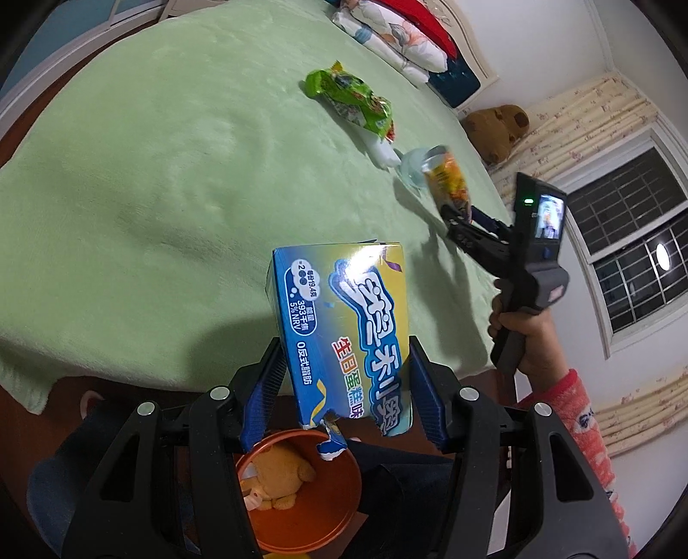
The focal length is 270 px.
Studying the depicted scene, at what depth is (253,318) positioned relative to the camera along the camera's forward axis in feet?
0.50

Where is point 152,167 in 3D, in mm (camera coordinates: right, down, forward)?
(-117, -69, 118)

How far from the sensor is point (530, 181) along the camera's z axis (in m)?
0.19

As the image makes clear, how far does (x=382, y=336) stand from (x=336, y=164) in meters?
0.19

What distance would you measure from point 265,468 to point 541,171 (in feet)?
8.29

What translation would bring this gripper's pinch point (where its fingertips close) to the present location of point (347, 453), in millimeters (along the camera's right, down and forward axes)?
(3, 263, 258)

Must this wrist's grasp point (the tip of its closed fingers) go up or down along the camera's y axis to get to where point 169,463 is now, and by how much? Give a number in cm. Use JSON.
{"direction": "down", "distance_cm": 1.8}

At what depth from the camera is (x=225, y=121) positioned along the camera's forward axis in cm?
15.9

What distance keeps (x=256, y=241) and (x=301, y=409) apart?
11.2cm

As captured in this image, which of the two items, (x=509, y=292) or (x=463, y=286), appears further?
(x=463, y=286)

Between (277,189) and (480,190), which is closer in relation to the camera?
(277,189)

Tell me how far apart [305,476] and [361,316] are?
0.53 metres

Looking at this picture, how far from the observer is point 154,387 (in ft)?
0.38

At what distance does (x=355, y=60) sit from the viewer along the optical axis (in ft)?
1.82

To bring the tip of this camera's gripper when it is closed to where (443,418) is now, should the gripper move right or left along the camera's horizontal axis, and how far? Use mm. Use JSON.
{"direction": "right", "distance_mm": 29}

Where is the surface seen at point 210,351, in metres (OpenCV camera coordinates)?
(-0.077, 0.041, 0.133)

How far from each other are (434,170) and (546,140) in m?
2.47

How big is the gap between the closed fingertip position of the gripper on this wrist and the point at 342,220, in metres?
0.12

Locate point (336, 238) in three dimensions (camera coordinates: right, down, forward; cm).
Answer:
(-0.7, -3.2, 20.0)

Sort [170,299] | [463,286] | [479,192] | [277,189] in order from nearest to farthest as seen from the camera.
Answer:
[170,299] < [277,189] < [463,286] < [479,192]

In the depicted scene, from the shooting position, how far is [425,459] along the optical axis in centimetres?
44.5

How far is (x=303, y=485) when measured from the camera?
44.2 cm

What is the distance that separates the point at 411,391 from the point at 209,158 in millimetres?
176

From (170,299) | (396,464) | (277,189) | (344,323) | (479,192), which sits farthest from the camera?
(479,192)

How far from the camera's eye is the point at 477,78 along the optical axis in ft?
5.04

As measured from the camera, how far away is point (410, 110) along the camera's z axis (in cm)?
66.2

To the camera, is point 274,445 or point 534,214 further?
point 274,445
